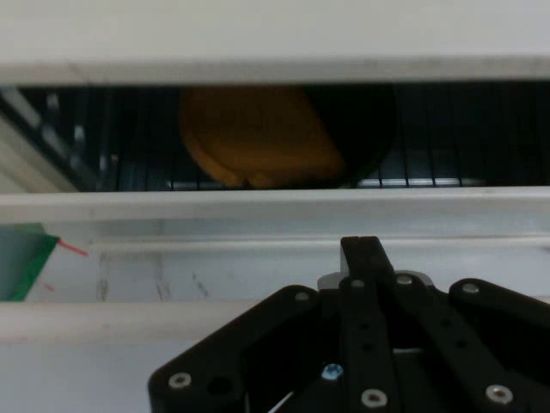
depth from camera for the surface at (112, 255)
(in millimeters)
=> It's 507mm away.
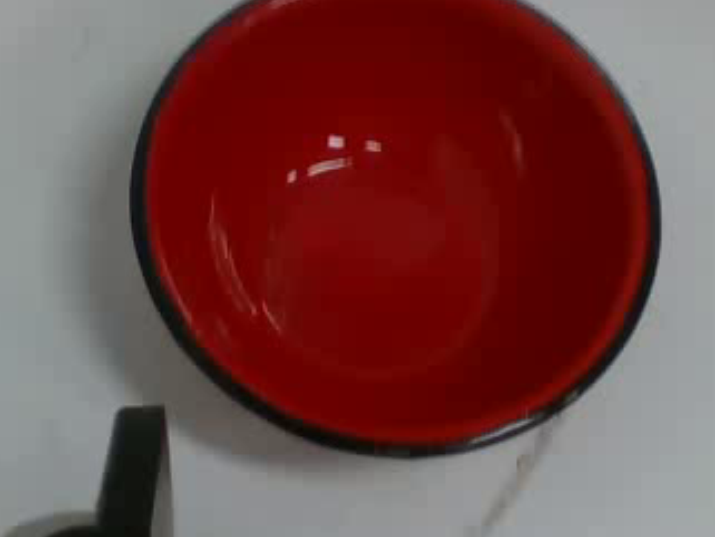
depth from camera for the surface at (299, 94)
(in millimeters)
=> It's 354mm away.
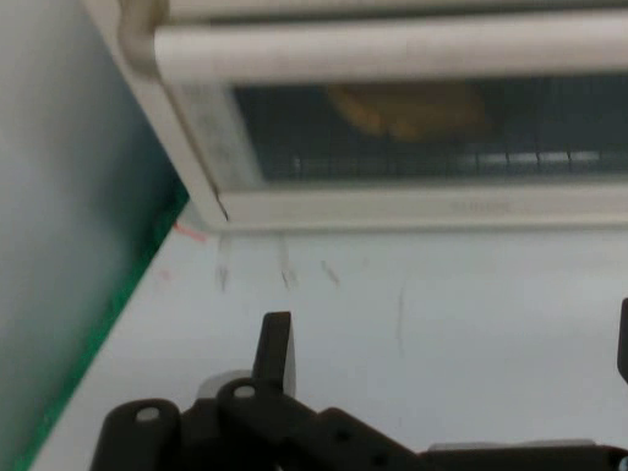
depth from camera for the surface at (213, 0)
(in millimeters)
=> It's 375mm away.
